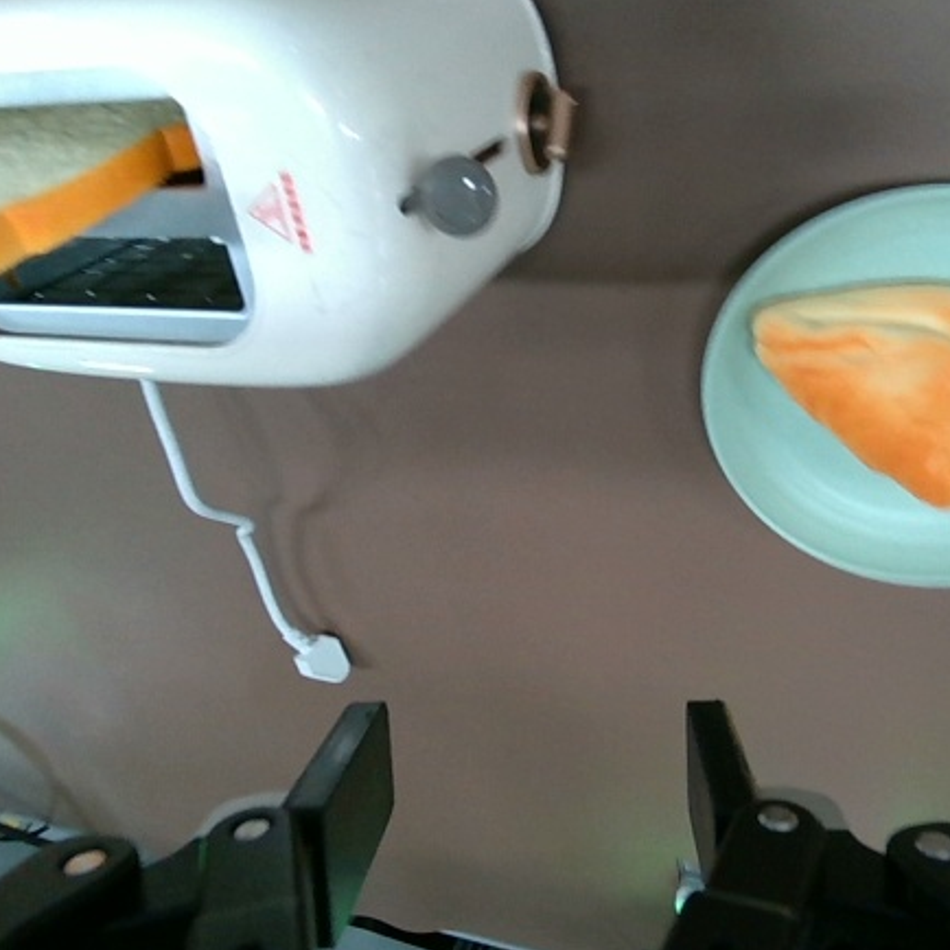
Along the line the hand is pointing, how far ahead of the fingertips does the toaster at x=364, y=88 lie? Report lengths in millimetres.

98 millimetres.

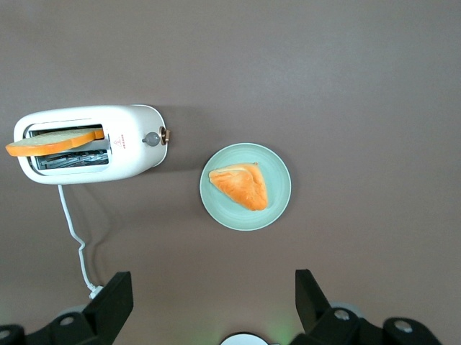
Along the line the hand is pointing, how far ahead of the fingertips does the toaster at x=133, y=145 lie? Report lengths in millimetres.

310 millimetres.

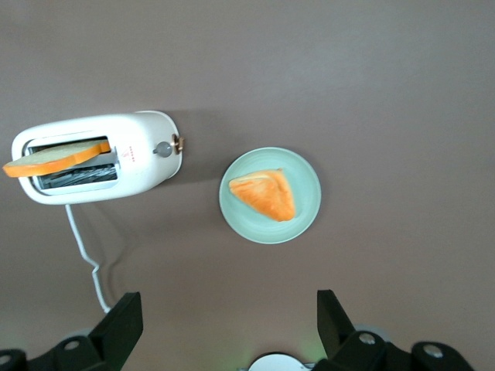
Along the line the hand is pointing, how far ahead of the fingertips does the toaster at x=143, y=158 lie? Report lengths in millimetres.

294 millimetres.

